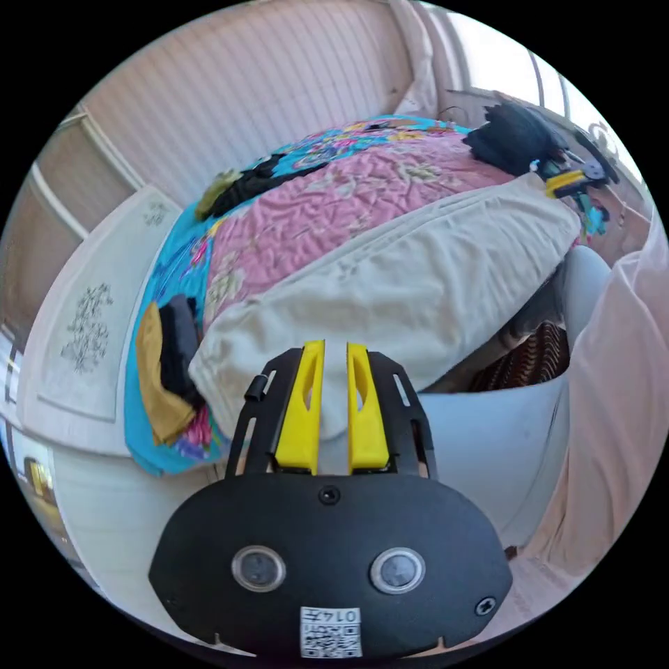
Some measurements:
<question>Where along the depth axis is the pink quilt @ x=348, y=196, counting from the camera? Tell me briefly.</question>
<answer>The pink quilt @ x=348, y=196 lies at roughly 61.5cm from the camera.</answer>
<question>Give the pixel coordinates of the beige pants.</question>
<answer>x=390, y=285</answer>
